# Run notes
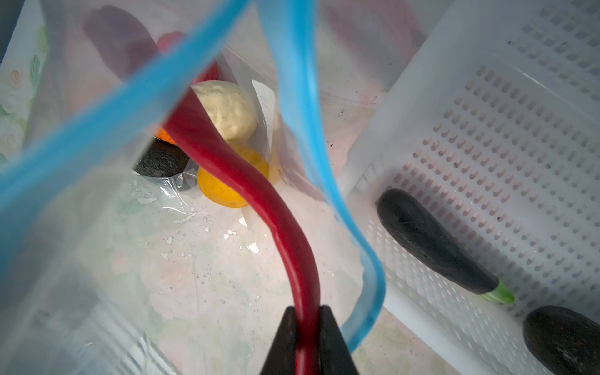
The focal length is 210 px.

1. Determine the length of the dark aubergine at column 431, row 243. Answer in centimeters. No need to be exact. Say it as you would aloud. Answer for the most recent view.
Fifteen centimetres.
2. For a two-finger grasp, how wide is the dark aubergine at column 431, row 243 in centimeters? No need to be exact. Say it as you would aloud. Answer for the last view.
Three centimetres.
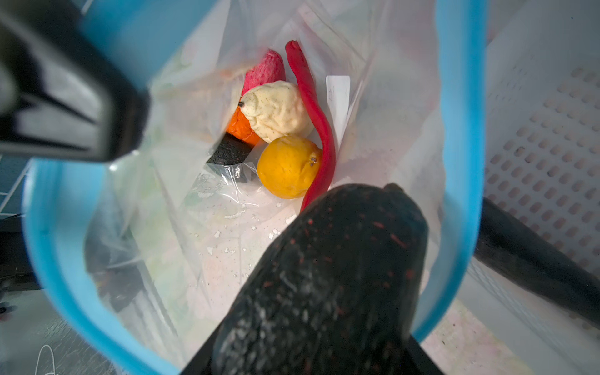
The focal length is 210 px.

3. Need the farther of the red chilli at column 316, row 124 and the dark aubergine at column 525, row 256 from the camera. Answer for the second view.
The red chilli.
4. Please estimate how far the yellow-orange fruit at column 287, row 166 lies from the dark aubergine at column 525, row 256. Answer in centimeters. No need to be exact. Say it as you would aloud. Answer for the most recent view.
Twenty centimetres.
